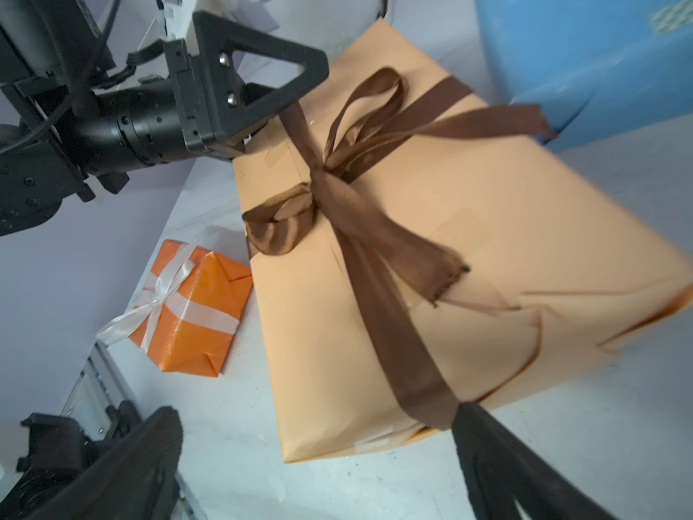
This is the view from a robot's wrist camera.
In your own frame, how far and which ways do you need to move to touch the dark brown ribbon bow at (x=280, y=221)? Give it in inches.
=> 0.8 in left, then 1.1 in up, then 3.9 in forward
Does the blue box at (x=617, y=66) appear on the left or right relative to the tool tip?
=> Right
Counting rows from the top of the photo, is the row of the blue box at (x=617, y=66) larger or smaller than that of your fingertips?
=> Smaller
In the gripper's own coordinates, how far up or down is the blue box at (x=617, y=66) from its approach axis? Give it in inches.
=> 4.1 in up
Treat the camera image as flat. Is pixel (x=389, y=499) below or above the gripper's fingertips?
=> Below
